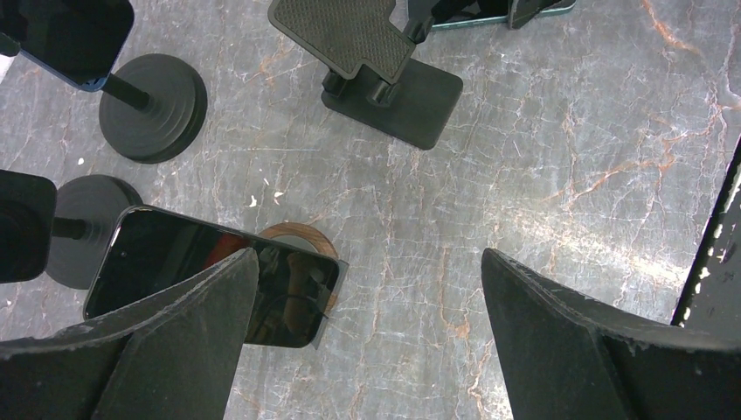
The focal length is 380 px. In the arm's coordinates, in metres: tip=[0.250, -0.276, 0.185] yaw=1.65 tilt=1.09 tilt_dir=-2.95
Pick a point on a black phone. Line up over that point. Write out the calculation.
Black phone: pixel (70, 32)
Where the gripper would land: (414, 273)
Error right in the picture ≈ -0.189 m
Error up in the picture ≈ 0.139 m
Picture right, in the arm's axes = (cos(yaw), sin(yaw)) = (cos(1.65), sin(1.65)) = (-0.079, 0.997)
Picture up, in the arm's axes = (-sin(yaw), cos(yaw)) = (-0.997, -0.079)
Move = error right * picture right + error up * picture up = -0.189 * (-0.079, 0.997) + 0.139 * (-0.997, -0.079) = (-0.124, -0.199) m
Target = tip + move = (0.250, -0.276) + (-0.124, -0.199) = (0.126, -0.475) m
Length of the move = sqrt((-0.124)^2 + (-0.199)^2) = 0.234 m
Lined up already (within 0.02 m)? 0.234 >= 0.02, so no
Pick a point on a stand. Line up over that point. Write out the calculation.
Stand: pixel (155, 98)
Where the gripper would land: (414, 273)
Error right in the picture ≈ -0.244 m
Error up in the picture ≈ 0.169 m
Picture right, in the arm's axes = (cos(yaw), sin(yaw)) = (cos(1.65), sin(1.65)) = (-0.079, 0.997)
Picture up, in the arm's axes = (-sin(yaw), cos(yaw)) = (-0.997, -0.079)
Move = error right * picture right + error up * picture up = -0.244 * (-0.079, 0.997) + 0.169 * (-0.997, -0.079) = (-0.149, -0.257) m
Target = tip + move = (0.250, -0.276) + (-0.149, -0.257) = (0.101, -0.533) m
Length of the move = sqrt((-0.149)^2 + (-0.257)^2) = 0.297 m
Lined up already (within 0.02 m)? 0.297 >= 0.02, so no
